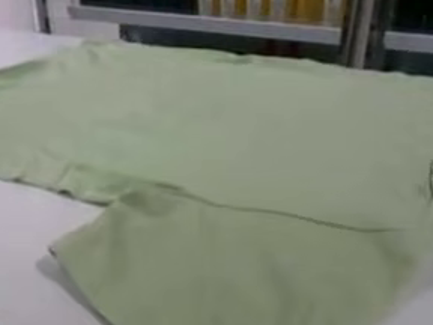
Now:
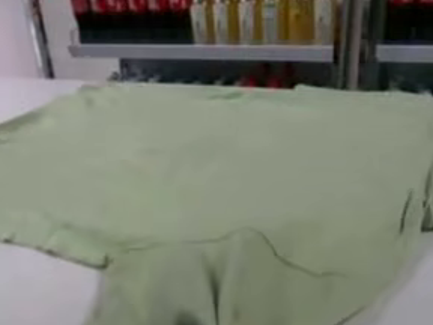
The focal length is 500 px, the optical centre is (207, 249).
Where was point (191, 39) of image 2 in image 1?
[196, 10]
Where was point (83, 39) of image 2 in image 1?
[83, 1]
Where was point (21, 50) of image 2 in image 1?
[18, 9]
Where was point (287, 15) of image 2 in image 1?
out of view
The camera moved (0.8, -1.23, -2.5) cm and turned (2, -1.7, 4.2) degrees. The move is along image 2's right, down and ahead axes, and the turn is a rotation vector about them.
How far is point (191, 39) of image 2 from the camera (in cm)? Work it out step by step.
Same point in image 1: (196, 10)
Lens distortion: small
Corrected for the turn = (196, 10) rotated by (-2, 1.7, -4.2) degrees = (194, 32)
Disparity in y = 32 − 39 = -7 px, too small to triangulate
Depth by eye ≈ 149.8 cm
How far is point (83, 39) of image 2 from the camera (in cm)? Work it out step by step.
Same point in image 1: (83, 1)
Lens distortion: small
Corrected for the turn = (83, 1) rotated by (-2, 1.7, -4.2) degrees = (84, 33)
Disparity in y = 33 − 39 = -6 px, too small to triangulate
Depth by eye ≈ 165.8 cm
